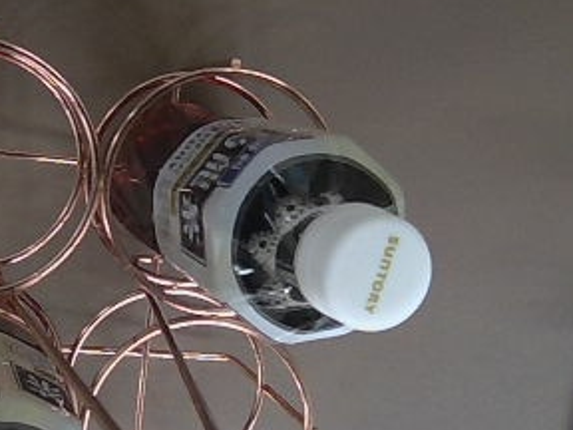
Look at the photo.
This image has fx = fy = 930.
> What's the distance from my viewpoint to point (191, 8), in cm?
I'd say 41.7 cm.
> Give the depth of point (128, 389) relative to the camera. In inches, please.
Close to 18.0 in.
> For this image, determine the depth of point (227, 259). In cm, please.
28.0 cm, roughly.
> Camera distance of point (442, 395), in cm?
47.8 cm from the camera.
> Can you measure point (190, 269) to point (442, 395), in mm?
The distance is about 208 mm.
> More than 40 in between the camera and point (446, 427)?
no
